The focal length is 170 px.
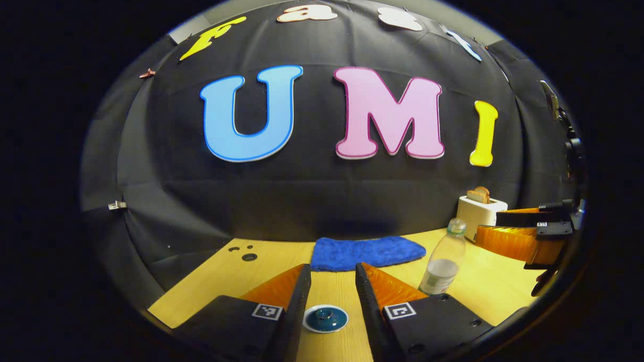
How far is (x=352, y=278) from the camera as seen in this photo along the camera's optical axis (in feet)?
1.170

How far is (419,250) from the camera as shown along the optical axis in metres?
0.386

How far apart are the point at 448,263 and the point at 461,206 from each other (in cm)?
44.3

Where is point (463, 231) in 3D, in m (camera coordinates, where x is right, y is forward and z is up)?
(0.210, 0.171, -0.083)

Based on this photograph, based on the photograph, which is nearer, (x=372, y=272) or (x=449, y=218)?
(x=372, y=272)

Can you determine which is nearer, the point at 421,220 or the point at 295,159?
the point at 295,159

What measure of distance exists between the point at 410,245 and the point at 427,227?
15.4cm

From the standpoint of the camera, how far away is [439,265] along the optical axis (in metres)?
0.175

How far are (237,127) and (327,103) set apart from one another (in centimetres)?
25.2

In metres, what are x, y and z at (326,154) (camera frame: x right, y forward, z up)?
(0.012, 0.436, 0.078)

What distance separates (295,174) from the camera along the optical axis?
0.454 m

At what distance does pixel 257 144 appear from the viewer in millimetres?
413

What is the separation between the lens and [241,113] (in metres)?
0.390

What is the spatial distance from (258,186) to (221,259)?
323 millimetres

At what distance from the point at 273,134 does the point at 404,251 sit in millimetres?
523

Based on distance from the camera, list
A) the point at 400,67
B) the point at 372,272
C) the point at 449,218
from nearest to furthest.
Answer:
the point at 372,272, the point at 400,67, the point at 449,218

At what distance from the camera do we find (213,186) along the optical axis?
465 millimetres

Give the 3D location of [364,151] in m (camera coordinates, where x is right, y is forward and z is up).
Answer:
(0.111, 0.428, 0.091)

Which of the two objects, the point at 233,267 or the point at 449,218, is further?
the point at 449,218

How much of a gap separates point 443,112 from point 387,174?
0.298 m

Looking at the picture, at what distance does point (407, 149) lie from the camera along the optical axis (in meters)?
0.419

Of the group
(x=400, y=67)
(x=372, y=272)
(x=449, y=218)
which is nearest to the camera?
(x=372, y=272)

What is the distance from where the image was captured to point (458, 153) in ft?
1.345
